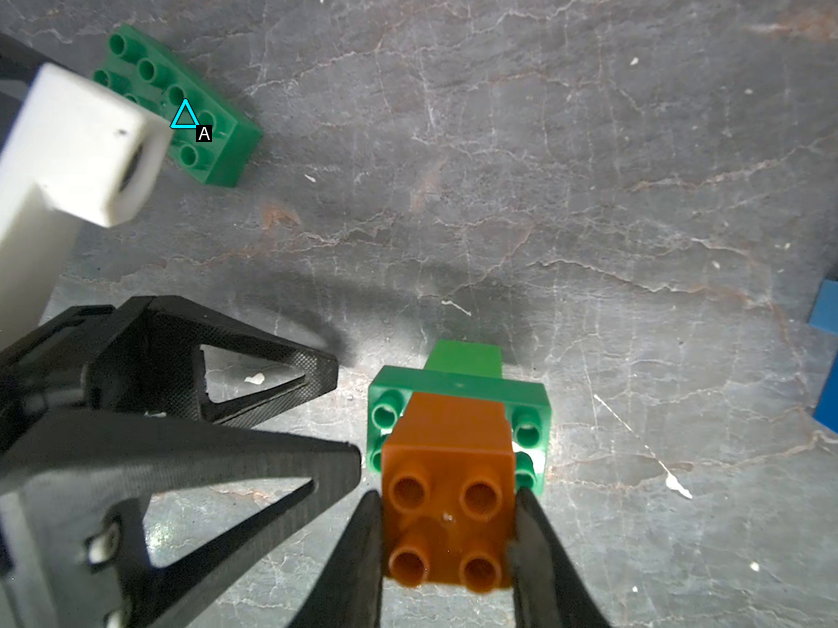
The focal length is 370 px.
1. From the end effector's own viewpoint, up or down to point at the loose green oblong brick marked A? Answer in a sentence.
Going by the hand-eye camera, the hand must shift toward the loose green oblong brick marked A up.
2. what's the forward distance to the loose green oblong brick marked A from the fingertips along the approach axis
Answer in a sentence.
The approach-axis offset between the TCP and the loose green oblong brick marked A is 4.6 inches.
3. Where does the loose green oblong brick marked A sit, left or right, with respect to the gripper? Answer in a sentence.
To bring the tool in line with the loose green oblong brick marked A, nudge it left.
